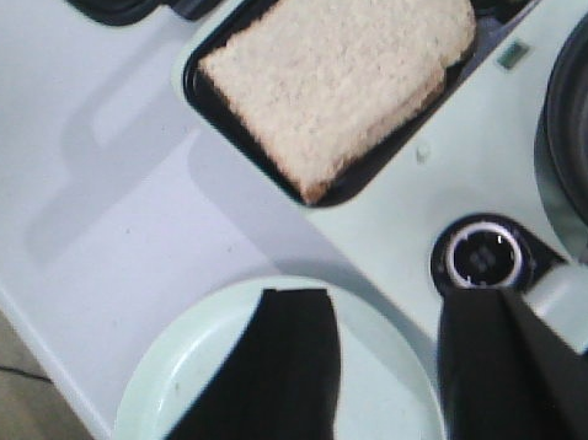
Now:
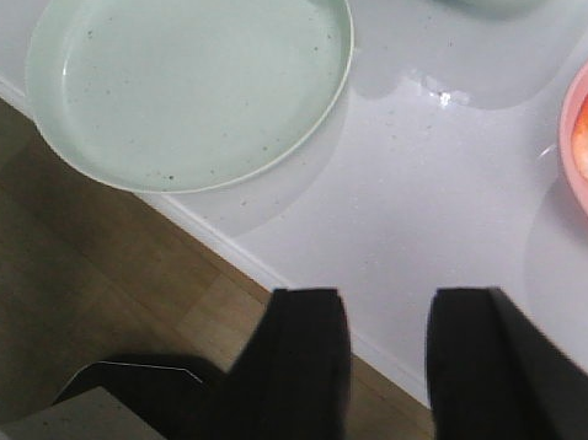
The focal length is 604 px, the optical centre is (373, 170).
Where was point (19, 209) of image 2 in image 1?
hidden
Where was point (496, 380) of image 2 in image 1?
on the gripper
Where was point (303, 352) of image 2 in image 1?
on the gripper
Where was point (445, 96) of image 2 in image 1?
out of view
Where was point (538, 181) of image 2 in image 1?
out of view
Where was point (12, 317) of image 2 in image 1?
hidden
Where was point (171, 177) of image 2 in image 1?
out of view
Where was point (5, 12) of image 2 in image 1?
[100, 343]
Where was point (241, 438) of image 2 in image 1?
on the gripper
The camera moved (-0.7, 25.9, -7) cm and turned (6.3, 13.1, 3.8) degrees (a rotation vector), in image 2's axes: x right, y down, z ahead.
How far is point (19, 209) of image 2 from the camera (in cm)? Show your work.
In image 1: hidden, so can't triangulate
Estimated depth: about 117.5 cm
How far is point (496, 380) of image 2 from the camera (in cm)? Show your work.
In image 1: it moves with the camera, so can't triangulate
Estimated depth: about 8.5 cm
